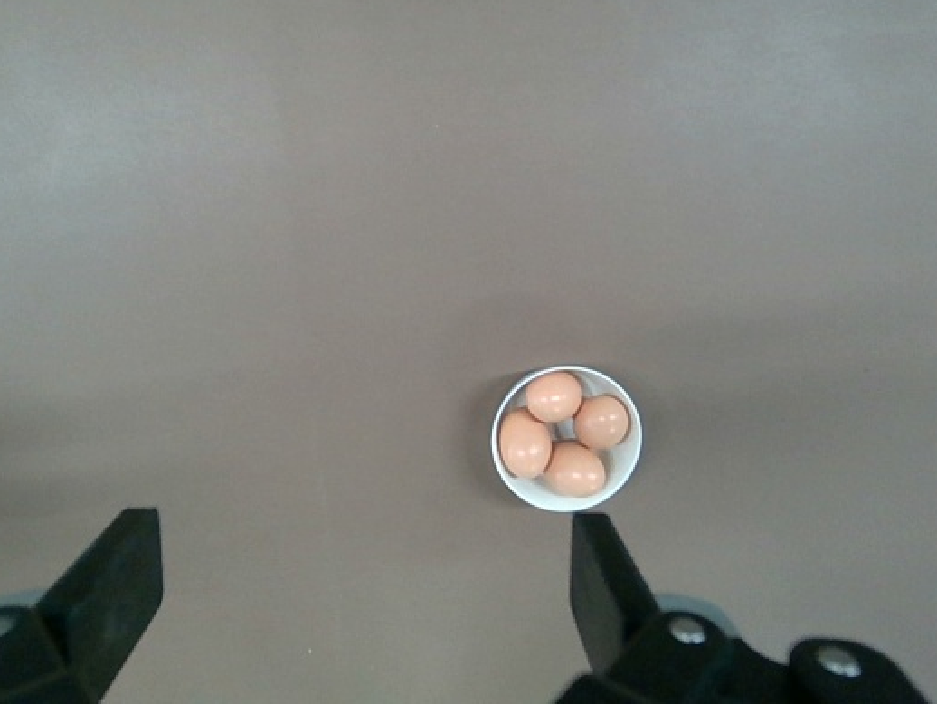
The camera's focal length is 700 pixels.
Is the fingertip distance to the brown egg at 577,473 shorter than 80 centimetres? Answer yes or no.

Yes.

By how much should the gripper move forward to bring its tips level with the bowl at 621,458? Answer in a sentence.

For the fingertips to be even with the bowl at 621,458, the arm must advance 36.9 centimetres.

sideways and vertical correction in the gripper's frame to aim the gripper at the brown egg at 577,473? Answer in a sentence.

It's 13.6 centimetres right and 13.5 centimetres down in the gripper's frame.

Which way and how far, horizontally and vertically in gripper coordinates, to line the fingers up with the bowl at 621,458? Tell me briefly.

It's 17.3 centimetres right and 13.0 centimetres down.

